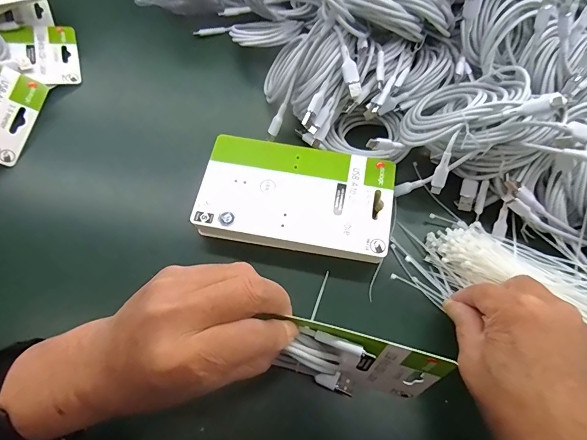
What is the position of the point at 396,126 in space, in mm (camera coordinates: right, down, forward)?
(107, -97, 390)

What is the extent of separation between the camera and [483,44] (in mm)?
359

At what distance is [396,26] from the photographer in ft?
1.124

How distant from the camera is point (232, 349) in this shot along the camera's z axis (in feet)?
0.649

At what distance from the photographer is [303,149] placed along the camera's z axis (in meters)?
0.373

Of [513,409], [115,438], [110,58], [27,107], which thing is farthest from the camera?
[110,58]

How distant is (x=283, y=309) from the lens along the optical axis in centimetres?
24.0

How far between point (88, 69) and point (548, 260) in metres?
0.672

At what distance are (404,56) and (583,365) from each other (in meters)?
0.289

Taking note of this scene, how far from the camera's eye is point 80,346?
238mm

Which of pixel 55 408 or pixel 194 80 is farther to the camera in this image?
pixel 194 80

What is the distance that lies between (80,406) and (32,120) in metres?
0.341

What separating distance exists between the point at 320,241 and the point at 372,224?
0.051 m

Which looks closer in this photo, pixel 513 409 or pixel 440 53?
pixel 513 409

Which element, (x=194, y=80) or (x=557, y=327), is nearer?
(x=557, y=327)

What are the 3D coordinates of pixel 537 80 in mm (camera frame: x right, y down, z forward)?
(229, -131, 352)

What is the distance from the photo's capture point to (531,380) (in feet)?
0.725

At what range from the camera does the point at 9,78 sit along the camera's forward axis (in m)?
0.407

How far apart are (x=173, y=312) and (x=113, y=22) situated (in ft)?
1.746

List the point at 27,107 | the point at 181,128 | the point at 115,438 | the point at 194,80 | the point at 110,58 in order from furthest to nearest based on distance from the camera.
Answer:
the point at 181,128 → the point at 194,80 → the point at 110,58 → the point at 27,107 → the point at 115,438

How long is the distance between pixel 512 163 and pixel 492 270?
0.312 feet

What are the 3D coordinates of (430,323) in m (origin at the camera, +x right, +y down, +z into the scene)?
(0.118, 0.090, 0.326)

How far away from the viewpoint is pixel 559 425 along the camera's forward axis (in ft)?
0.680
